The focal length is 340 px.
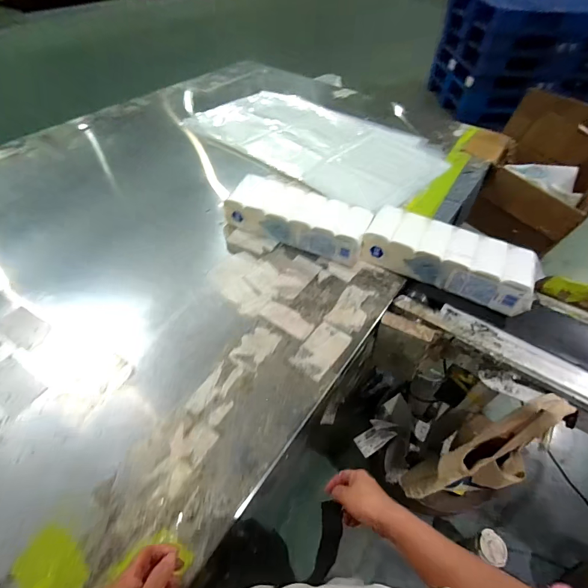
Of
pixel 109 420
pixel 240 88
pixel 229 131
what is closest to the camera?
pixel 109 420

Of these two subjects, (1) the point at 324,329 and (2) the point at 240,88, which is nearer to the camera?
(1) the point at 324,329

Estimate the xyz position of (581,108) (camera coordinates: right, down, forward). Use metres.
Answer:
(0.996, -0.642, 1.172)

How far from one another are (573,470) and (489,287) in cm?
129.5

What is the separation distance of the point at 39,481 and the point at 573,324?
1093 mm

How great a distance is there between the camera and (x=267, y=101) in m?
1.514

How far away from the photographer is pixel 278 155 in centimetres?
120.2

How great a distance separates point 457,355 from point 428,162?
0.783 meters

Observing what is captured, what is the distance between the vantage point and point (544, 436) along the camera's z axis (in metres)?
0.664

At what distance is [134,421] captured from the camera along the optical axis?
60.1 cm

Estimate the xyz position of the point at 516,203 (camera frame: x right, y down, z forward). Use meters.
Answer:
(0.874, -0.356, 1.331)

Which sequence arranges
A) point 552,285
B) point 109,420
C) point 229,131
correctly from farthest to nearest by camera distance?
point 229,131, point 552,285, point 109,420

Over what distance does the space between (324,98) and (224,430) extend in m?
1.589

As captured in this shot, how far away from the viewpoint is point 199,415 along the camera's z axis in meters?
0.606

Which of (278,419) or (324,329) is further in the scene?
(324,329)

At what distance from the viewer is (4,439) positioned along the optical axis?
0.576 m

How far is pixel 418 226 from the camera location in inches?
32.94

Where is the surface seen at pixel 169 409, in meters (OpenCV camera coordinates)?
(-0.224, 0.208, 0.611)

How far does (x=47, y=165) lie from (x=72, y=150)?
0.139 meters

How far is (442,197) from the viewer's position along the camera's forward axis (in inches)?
41.93

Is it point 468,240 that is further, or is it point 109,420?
point 468,240

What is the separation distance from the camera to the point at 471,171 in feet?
3.898

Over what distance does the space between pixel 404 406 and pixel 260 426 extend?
84.5 centimetres
